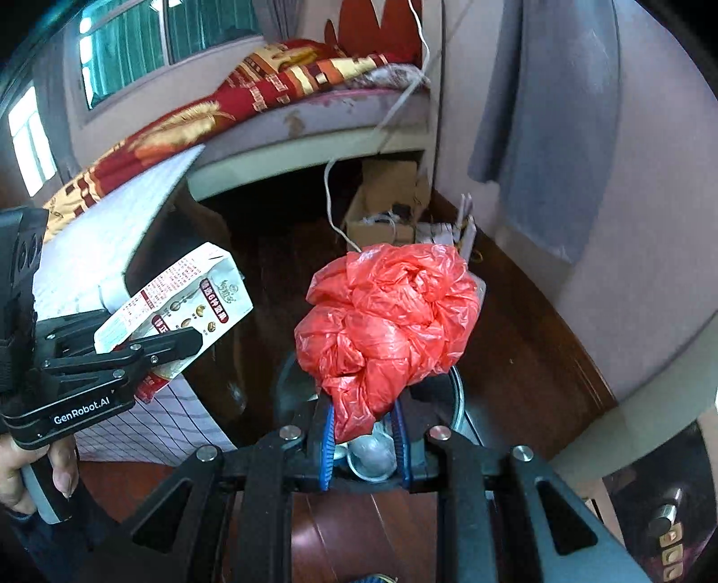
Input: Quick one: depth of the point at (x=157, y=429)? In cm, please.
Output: 35.0 centimeters.
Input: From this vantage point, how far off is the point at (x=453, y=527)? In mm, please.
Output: 42 millimeters.
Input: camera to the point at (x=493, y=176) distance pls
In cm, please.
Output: 47.9 centimeters.
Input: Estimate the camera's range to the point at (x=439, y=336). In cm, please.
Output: 10.0 centimeters.
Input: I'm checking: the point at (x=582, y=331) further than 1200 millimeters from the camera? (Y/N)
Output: N.
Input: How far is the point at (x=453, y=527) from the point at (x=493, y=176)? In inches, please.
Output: 23.6 inches.
